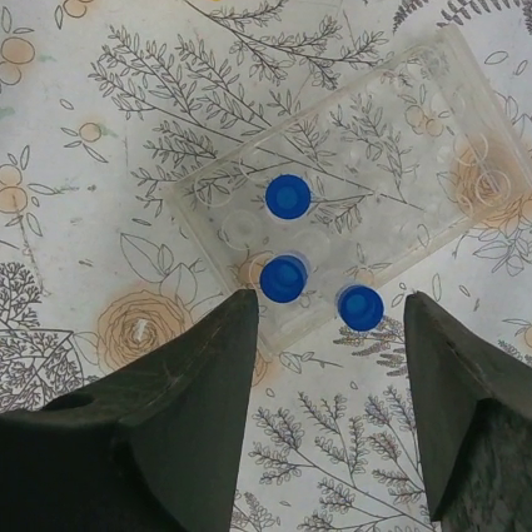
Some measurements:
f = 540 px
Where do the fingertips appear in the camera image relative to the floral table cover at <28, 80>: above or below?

below

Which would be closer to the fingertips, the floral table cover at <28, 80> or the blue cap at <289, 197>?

blue cap

